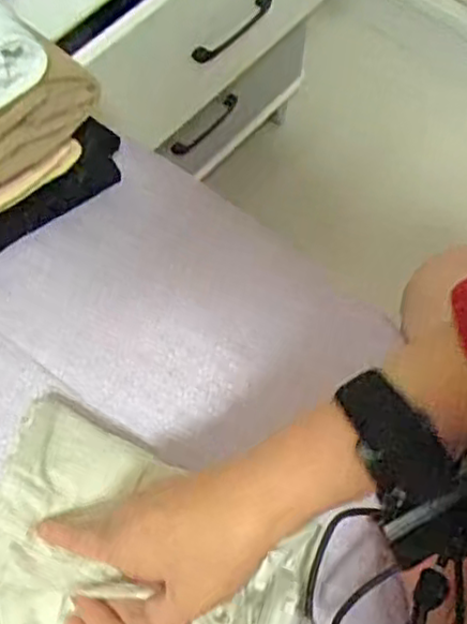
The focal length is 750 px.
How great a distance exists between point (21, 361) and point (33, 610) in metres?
0.18

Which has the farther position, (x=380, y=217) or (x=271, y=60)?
(x=380, y=217)

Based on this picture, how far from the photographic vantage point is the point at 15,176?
1.959ft

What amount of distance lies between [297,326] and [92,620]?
10.36 inches

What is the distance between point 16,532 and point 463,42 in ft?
3.72

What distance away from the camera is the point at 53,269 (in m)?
0.60

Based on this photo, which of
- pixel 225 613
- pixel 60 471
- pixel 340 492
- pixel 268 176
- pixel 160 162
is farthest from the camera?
pixel 268 176

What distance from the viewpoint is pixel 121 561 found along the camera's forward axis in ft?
1.24

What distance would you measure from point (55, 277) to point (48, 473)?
0.618ft

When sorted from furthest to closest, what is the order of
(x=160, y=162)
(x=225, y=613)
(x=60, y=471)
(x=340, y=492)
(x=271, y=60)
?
(x=271, y=60)
(x=160, y=162)
(x=60, y=471)
(x=225, y=613)
(x=340, y=492)

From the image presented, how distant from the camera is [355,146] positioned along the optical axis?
1313mm

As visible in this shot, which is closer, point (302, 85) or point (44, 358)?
point (44, 358)

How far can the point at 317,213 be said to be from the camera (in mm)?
1378

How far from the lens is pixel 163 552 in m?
0.37

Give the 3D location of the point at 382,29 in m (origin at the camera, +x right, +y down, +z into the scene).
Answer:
(0.246, -0.460, 1.284)

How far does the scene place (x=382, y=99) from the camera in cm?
129.1

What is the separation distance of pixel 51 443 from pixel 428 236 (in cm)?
100.2

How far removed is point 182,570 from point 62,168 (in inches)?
15.26

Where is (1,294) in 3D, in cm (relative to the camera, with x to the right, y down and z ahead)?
(-18.1, -1.3, 59.4)

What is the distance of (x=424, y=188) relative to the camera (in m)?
1.32

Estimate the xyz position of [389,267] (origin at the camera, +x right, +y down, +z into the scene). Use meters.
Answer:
(0.285, -0.079, 1.384)

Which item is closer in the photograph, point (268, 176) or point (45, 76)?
point (45, 76)

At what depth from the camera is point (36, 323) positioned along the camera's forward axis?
22.91 inches
